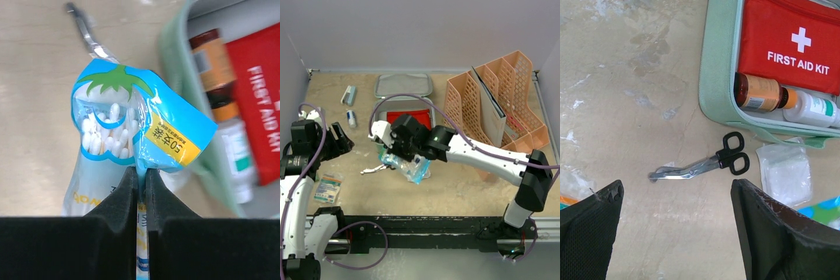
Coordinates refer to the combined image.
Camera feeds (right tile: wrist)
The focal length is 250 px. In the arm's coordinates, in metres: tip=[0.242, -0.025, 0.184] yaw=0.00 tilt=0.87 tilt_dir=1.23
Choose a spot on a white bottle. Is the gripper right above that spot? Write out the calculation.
White bottle: pixel (811, 109)
Where the gripper would land: (635, 158)
Gap right in the picture ≈ 0.230 m
Gap up in the picture ≈ 0.067 m
Picture right, in the arm's axes = (cos(yaw), sin(yaw)) = (cos(0.00), sin(0.00)) = (1.000, 0.000)
Picture up, in the arm's axes = (-sin(yaw), cos(yaw)) = (0.000, 1.000)
Move = gap right × picture right + gap up × picture up = 0.230 × (1.000, 0.000) + 0.067 × (0.000, 1.000) = (0.230, 0.067) m
Target = tip + move = (0.242, -0.025) + (0.230, 0.067) = (0.472, 0.042) m
Distance to move = √(0.230² + 0.067²) = 0.240 m
Lined up (within 0.02 m)? 0.240 ≥ 0.02, so no
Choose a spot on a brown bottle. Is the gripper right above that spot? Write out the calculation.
Brown bottle: pixel (756, 93)
Where the gripper would land: (635, 158)
Gap right in the picture ≈ 0.138 m
Gap up in the picture ≈ 0.082 m
Picture right, in the arm's axes = (cos(yaw), sin(yaw)) = (cos(0.00), sin(0.00)) = (1.000, 0.000)
Picture up, in the arm's axes = (-sin(yaw), cos(yaw)) = (0.000, 1.000)
Move = gap right × picture right + gap up × picture up = 0.138 × (1.000, 0.000) + 0.082 × (0.000, 1.000) = (0.138, 0.082) m
Target = tip + move = (0.242, -0.025) + (0.138, 0.082) = (0.380, 0.057) m
Distance to move = √(0.138² + 0.082²) = 0.161 m
Lined up (within 0.02 m)? 0.161 ≥ 0.02, so no
